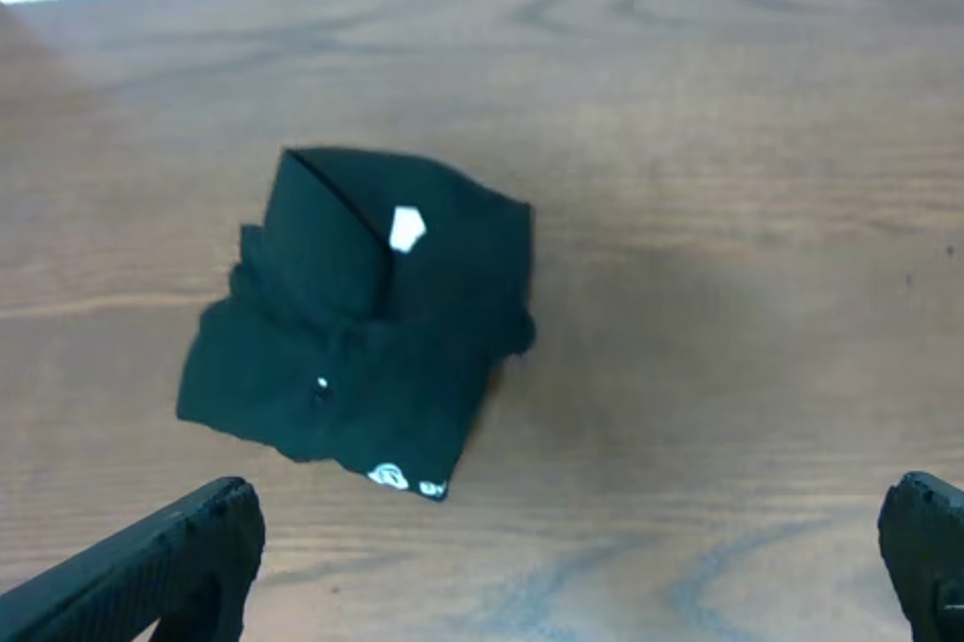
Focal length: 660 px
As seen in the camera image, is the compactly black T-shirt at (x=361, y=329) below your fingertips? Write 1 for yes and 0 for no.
0.
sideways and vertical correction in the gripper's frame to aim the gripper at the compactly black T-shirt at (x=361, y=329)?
Left 5 inches and down 5 inches.
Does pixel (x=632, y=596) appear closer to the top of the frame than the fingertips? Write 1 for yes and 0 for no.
0.
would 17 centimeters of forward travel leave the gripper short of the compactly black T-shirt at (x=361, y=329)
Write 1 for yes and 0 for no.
1
